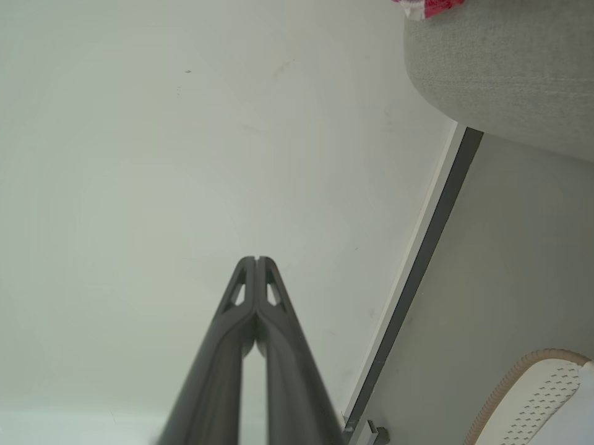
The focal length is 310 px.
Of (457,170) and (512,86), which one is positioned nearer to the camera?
(512,86)

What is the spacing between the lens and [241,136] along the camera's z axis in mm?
587

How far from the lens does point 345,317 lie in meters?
0.80

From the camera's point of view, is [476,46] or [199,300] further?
[199,300]

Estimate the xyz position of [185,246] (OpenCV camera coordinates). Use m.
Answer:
(-0.255, 0.053, 0.657)

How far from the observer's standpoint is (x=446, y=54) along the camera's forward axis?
28.1 centimetres

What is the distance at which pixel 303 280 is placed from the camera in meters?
0.74

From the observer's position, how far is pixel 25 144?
0.52 m

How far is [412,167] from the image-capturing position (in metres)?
0.67

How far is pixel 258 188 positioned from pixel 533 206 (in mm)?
496

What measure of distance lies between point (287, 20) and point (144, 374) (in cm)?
93.3

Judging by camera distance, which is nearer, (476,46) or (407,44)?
(476,46)

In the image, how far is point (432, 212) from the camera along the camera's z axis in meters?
0.71

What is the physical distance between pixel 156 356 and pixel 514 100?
90.0 centimetres

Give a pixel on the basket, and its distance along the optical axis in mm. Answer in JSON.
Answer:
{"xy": [552, 389], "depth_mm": 365}

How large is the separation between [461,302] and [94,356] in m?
0.95

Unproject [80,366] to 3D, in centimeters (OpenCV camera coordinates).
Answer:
(-61.9, 41.4, 75.3)

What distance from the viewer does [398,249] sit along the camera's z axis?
29.31 inches
